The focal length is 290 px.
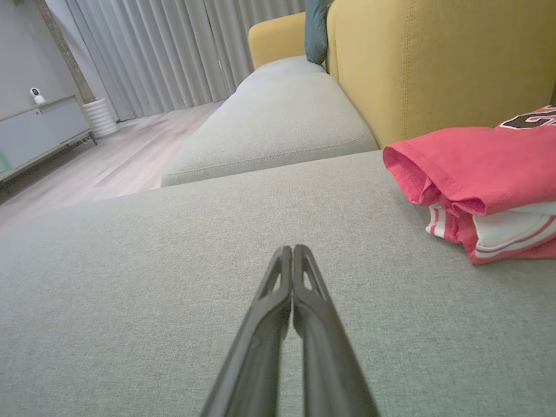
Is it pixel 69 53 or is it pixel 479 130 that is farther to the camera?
pixel 69 53

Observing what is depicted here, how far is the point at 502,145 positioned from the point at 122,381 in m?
0.375

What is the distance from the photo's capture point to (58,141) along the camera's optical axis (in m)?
2.583

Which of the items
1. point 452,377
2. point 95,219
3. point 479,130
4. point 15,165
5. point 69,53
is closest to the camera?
point 452,377

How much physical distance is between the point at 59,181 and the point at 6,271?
86.97 inches

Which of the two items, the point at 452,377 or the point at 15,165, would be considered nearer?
the point at 452,377

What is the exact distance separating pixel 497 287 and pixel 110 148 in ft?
10.328

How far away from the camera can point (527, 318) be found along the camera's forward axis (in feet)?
0.597

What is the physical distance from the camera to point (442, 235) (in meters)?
0.248

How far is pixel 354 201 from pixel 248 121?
0.600m

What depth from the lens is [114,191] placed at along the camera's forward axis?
1732 mm

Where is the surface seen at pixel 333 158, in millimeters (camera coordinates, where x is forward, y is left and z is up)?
(497, -97, 85)

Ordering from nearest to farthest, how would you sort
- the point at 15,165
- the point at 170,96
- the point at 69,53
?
the point at 15,165 → the point at 69,53 → the point at 170,96

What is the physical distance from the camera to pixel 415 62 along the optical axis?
52.3 cm

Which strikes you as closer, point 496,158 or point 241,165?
point 496,158

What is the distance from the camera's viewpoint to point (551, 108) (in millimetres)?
304

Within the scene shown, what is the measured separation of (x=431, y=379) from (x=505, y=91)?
580 mm

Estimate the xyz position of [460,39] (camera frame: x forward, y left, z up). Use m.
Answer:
(0.488, -0.312, 0.290)

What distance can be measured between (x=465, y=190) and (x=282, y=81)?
1350mm

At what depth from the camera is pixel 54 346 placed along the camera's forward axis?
0.259 meters

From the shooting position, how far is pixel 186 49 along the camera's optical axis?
356.0 cm

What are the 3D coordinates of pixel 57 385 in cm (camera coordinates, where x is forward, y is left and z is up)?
(22.7, 18.5, -14.8)

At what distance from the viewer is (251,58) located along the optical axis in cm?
358.7
